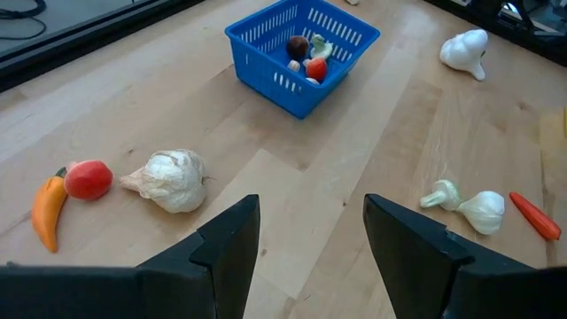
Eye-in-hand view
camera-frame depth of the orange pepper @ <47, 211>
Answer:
about 187 mm
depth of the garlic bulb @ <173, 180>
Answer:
about 187 mm
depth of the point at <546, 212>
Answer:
about 302 mm
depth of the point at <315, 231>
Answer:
about 233 mm
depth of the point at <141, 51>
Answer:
about 311 mm
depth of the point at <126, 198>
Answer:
about 215 mm
